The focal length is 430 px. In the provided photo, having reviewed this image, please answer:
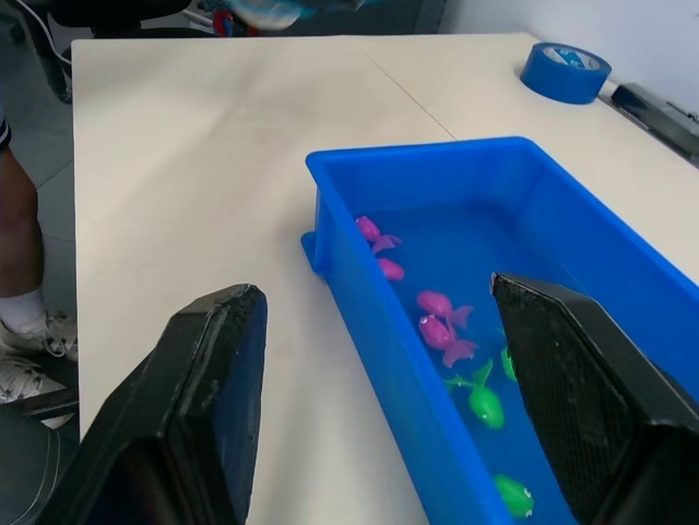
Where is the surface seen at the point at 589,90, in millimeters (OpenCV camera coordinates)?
(363, -257, 645)

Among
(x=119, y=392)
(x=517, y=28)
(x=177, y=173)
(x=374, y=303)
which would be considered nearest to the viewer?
(x=119, y=392)

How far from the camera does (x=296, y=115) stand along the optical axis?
0.486m

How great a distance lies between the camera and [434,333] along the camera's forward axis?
26.9 cm

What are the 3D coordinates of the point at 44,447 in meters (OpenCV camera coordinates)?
(-0.259, 0.159, 0.361)

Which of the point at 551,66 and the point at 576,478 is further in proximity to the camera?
the point at 551,66

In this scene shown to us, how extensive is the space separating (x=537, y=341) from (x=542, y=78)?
68.8cm

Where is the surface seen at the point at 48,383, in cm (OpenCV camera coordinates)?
(-65.4, 26.7, 92.4)

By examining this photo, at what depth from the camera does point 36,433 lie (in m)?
0.363

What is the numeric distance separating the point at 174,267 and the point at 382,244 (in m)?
0.153

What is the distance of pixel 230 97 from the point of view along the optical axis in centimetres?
49.1

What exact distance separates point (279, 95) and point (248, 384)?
494 mm

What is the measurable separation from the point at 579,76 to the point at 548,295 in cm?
68.6

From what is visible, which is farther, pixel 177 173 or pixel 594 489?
pixel 177 173

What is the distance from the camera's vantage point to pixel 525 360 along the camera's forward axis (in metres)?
0.084

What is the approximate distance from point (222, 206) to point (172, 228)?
0.149 feet

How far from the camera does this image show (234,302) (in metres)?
0.079

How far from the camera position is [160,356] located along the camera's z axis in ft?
0.210

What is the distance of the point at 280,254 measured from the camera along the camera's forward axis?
32.9 cm

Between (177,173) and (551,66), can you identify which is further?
(551,66)

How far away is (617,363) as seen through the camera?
0.198ft

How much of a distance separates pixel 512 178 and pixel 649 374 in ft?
1.052

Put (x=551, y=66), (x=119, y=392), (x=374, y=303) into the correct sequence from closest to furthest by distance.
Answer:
(x=119, y=392), (x=374, y=303), (x=551, y=66)
